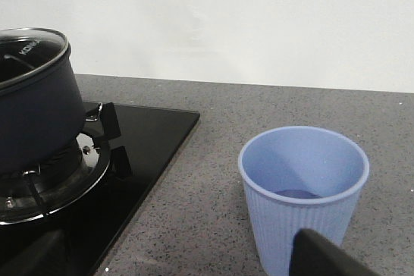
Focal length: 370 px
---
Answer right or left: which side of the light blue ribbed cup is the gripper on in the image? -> left
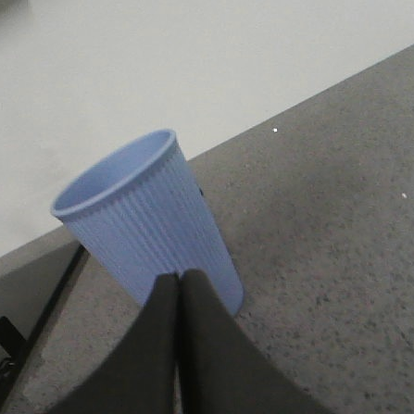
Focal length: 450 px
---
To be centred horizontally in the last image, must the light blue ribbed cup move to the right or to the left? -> right
